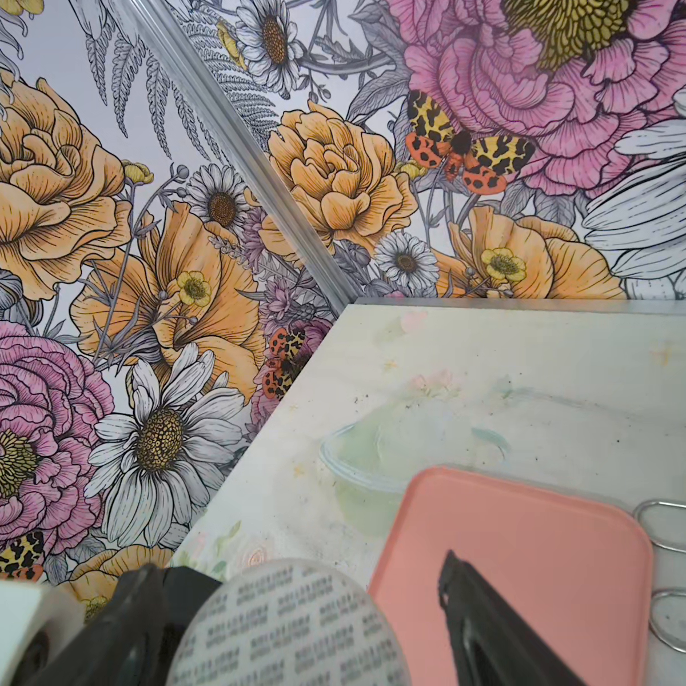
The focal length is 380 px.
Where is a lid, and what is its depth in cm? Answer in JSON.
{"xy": [287, 624], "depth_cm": 8.8}
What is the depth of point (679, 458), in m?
0.341
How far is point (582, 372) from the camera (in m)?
0.441
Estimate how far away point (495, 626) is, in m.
0.069
